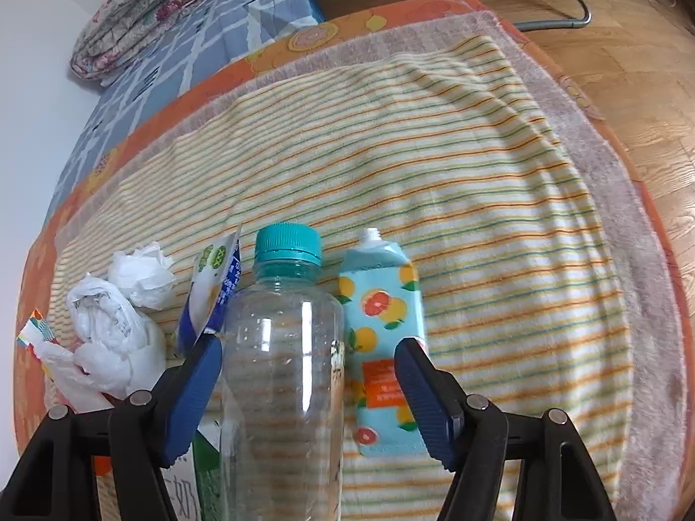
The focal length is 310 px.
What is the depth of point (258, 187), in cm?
20.3
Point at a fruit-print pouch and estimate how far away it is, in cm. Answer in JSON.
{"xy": [379, 297], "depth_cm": 13.6}
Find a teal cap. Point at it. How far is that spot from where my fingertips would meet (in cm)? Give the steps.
Where the fingertips would meet: pixel (306, 341), depth ≈ 12.9 cm
Teal cap: pixel (280, 241), depth ≈ 13.2 cm
Forward = object depth − fingertip depth = 13.2 − 12.9 = 0.3 cm
Right of the fingertips ≈ -1.1 cm
Down from the fingertips ≈ -4.4 cm
Straight-line distance = √(forward² + right² + down²) = √(0.3² + (-1.1)² + (-4.4)²) = 4.5 cm
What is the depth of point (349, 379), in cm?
13.4
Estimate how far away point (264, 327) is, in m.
0.108
